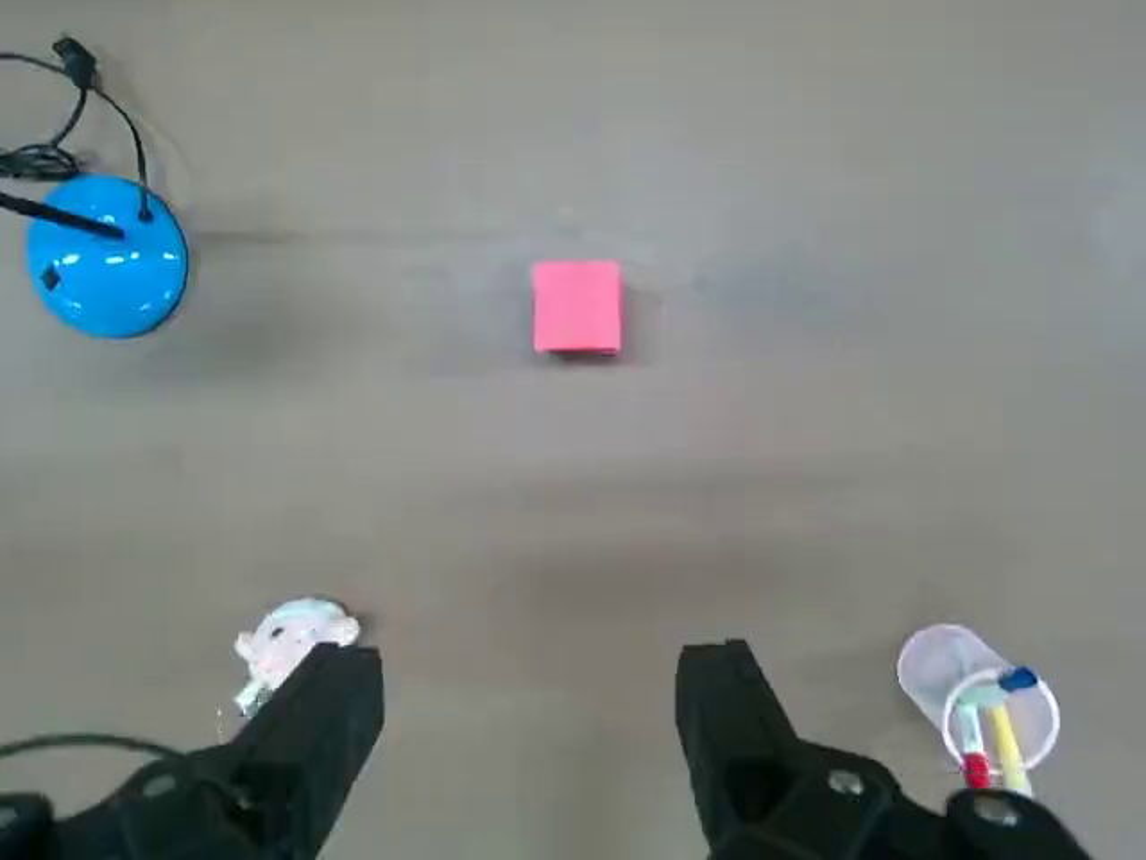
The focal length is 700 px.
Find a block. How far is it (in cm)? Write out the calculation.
Pixel: (575, 291)
Opposite edges: (576, 262), (576, 352)
Size in pixels = 352 - 262 = 90 px
Physical size ≈ 6.2 cm
Depth = focal length · physical size / size in pixels = 700 · 6.2 / 90 = 48.2 cm
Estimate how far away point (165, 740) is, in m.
0.667
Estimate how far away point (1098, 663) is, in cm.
62.7
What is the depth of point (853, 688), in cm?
63.8
